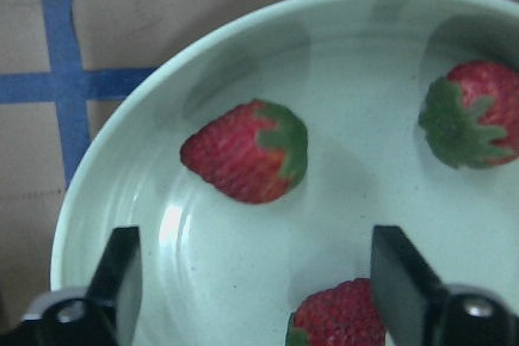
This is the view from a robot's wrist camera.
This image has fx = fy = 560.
Give me the depth of the plate near (352, 56).
[a] 10 centimeters [b] 17 centimeters [c] 27 centimeters
b
Tell me if the small red green-capped strawberry near (251, 152) would slide into a 5 centimeters opening without touching the sides.
[a] No [b] Yes
b
Checking: how far is the small red green-capped strawberry near (251, 152) from my camera right now?
[a] 37 centimeters [b] 16 centimeters [c] 11 centimeters [d] 25 centimeters
b
